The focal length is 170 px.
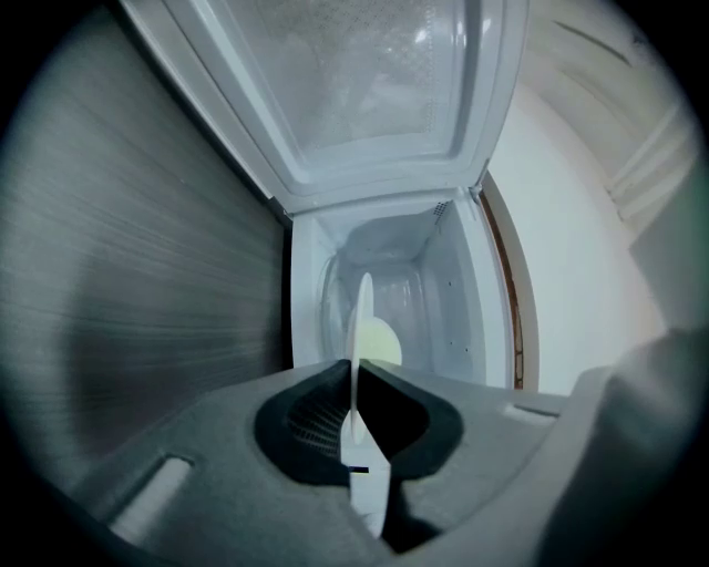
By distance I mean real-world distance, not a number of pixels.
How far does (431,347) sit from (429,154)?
15.36 inches

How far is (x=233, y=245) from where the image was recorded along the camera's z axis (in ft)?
0.421

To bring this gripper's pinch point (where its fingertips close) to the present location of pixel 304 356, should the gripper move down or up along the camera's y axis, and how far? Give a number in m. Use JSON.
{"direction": "down", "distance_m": 0.028}

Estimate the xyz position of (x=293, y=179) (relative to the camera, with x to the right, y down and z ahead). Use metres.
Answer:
(-0.064, -0.106, 0.152)

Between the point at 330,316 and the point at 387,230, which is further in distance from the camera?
the point at 387,230

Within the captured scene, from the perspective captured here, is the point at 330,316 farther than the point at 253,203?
Yes

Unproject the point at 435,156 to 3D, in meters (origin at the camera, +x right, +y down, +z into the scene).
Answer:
(0.080, -0.123, 0.132)

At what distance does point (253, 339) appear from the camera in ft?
0.459

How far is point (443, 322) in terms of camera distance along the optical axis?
1.020ft

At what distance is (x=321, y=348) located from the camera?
180 mm

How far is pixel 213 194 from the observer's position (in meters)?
0.104

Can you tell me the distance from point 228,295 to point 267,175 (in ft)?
0.397

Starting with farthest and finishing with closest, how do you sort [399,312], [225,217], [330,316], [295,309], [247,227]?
[399,312] → [330,316] → [295,309] → [247,227] → [225,217]

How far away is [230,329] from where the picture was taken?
11.7 cm

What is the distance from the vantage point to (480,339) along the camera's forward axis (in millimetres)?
149

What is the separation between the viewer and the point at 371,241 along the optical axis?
0.336 metres

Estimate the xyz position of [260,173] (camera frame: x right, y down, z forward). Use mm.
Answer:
(-93, -108, 136)

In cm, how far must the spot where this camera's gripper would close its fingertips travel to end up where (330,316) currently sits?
10.4

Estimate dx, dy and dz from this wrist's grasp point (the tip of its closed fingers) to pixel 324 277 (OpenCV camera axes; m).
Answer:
(-0.046, -0.059, 0.096)

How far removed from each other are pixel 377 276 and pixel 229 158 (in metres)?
0.395

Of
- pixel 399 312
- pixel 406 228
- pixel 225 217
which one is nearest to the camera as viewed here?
pixel 225 217

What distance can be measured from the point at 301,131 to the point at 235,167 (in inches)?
2.86

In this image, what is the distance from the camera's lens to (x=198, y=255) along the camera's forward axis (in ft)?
0.309

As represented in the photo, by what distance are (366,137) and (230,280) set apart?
0.170 metres

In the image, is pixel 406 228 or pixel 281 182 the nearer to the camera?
pixel 281 182

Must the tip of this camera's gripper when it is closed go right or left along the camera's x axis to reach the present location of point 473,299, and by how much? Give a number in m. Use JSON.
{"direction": "right", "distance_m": 0.125}

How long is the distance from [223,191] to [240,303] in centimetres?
10.3
